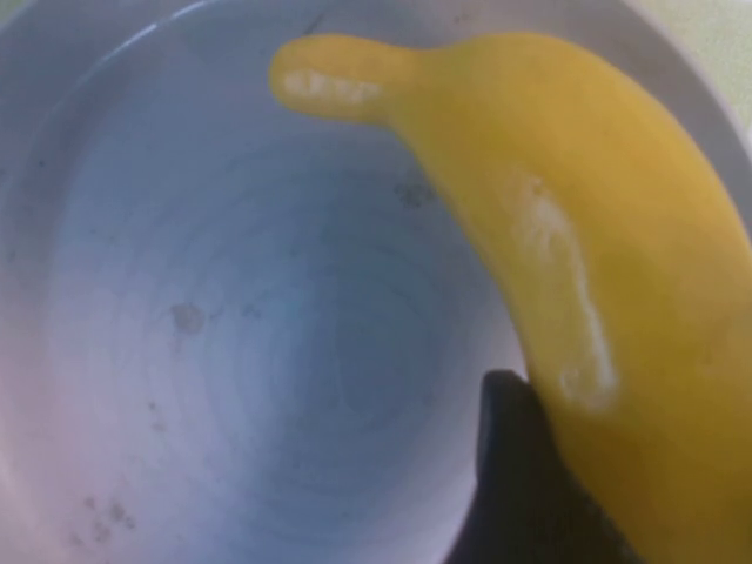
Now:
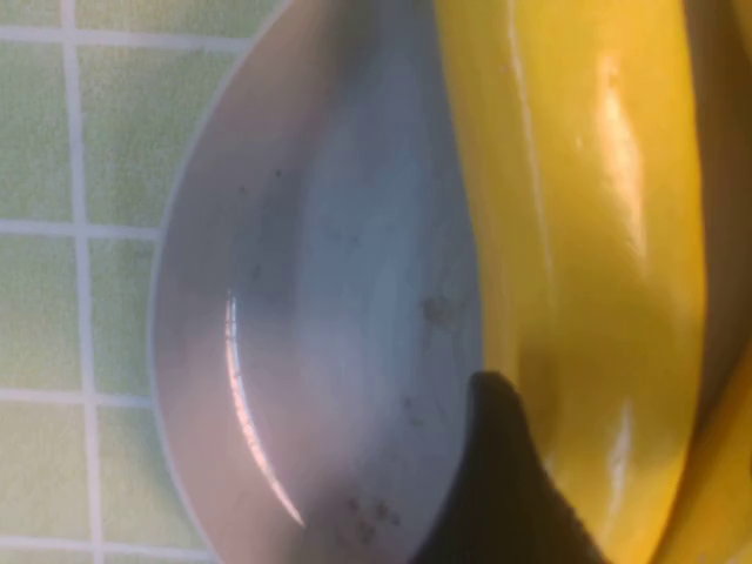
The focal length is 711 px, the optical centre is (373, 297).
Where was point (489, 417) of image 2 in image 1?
on the gripper
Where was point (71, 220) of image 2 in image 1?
out of view
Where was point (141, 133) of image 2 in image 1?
out of view
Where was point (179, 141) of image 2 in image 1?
out of view
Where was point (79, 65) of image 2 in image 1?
out of view
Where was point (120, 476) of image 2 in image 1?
out of view
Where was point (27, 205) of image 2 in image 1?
out of view
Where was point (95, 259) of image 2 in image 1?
out of view
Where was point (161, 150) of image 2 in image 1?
out of view
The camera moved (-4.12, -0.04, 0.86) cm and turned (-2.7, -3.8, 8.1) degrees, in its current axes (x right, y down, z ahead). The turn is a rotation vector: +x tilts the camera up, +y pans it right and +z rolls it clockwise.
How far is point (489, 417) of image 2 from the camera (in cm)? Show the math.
In image 1: it moves with the camera, so can't triangulate
Depth: about 9.8 cm
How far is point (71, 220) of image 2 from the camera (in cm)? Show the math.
In image 1: out of view, so can't triangulate
Depth: about 16.2 cm
